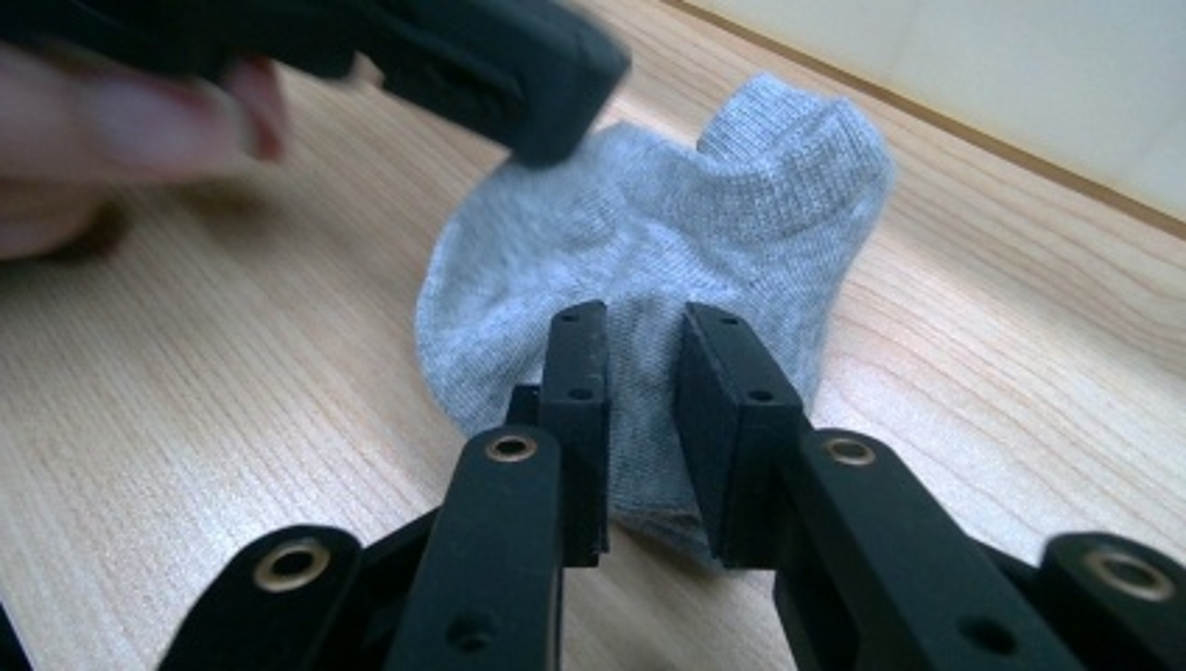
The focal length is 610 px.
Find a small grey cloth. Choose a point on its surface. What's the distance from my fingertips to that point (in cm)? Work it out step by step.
Where the fingertips would meet: at (640, 370), depth ~ 11.2 cm
Small grey cloth: at (655, 225), depth ~ 9.6 cm
Ahead = object depth - fingertip depth = 9.6 - 11.2 = -1.6 cm
Right of the fingertips ~ 0.1 cm
Down from the fingertips ~ -2.4 cm
Straight-line distance = sqrt(ahead**2 + right**2 + down**2) = sqrt((-1.6)**2 + 0.1**2 + (-2.4)**2) = 2.9 cm
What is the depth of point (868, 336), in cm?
12.8
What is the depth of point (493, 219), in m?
0.100
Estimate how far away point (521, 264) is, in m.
0.099
